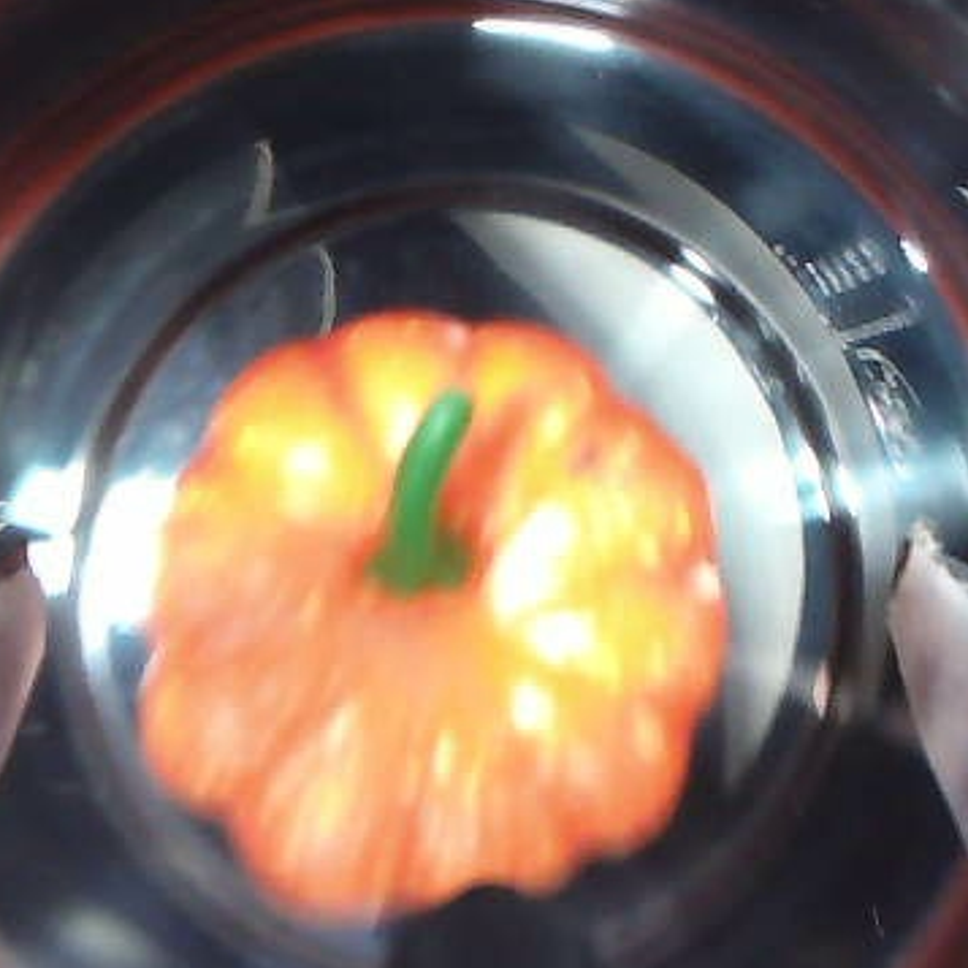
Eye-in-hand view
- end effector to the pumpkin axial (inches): 0.4
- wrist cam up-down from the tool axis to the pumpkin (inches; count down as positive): +0.5
